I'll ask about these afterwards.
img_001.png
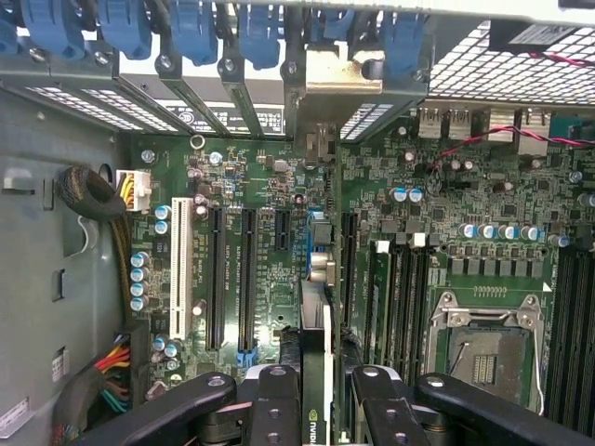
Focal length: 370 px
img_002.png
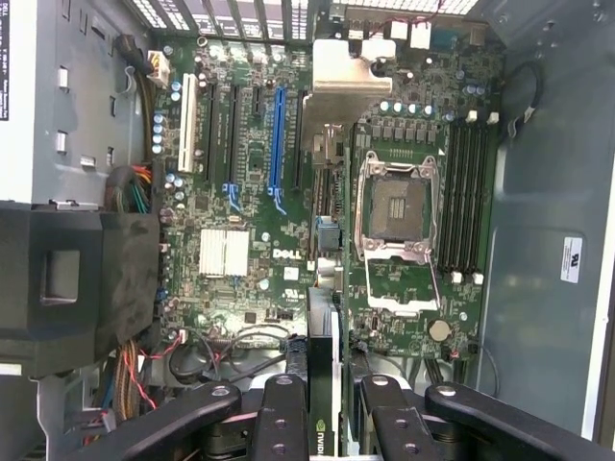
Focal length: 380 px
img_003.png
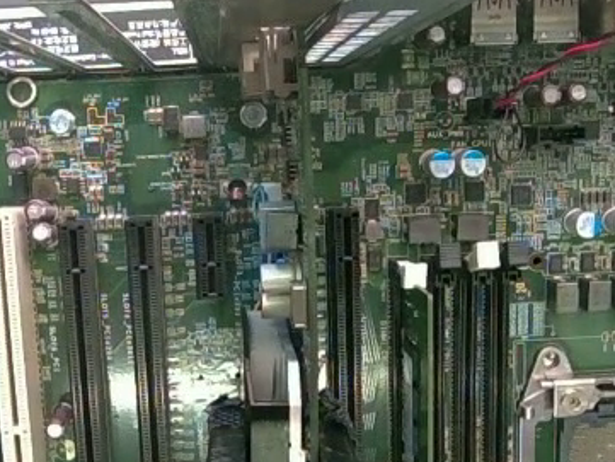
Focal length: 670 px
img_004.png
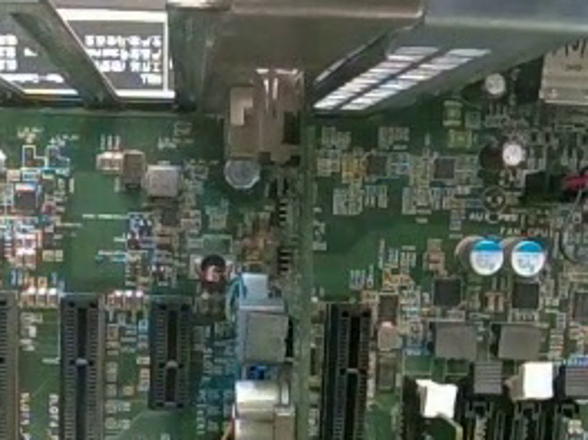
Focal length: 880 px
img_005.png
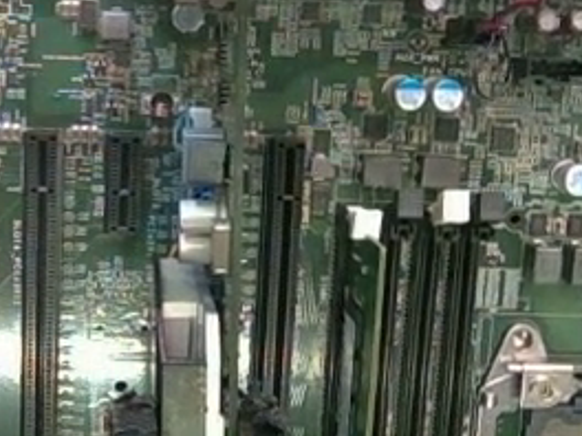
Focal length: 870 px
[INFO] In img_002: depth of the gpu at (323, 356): 0.13 meters.
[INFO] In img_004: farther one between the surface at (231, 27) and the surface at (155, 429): The surface at (155, 429).
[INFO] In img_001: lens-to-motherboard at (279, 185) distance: 0.23 meters.
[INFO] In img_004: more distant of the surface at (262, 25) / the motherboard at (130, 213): The motherboard at (130, 213).
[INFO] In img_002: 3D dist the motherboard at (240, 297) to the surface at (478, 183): 0.25 meters.
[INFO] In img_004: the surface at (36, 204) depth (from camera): 0.20 meters.
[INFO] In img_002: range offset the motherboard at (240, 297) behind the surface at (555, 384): 0.11 meters.
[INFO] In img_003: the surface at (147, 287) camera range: 0.21 meters.
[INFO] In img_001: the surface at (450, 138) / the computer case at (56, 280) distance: 0.22 meters.
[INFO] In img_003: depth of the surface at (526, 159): 0.22 meters.
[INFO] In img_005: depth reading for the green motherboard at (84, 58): 0.21 meters.
